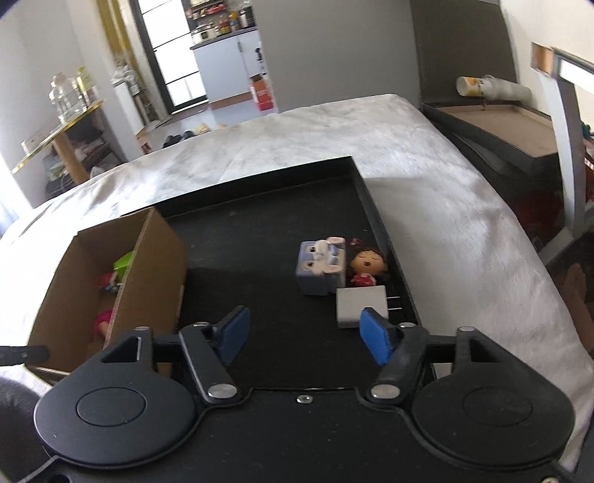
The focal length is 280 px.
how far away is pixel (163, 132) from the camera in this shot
2.393 m
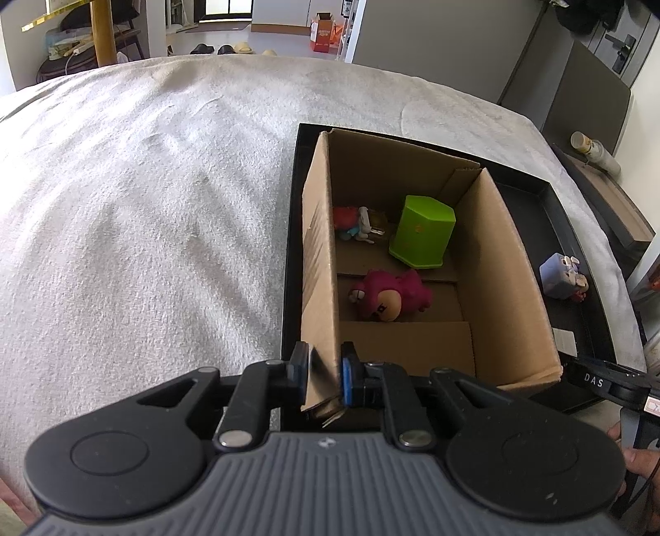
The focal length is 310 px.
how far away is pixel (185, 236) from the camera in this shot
0.268 m
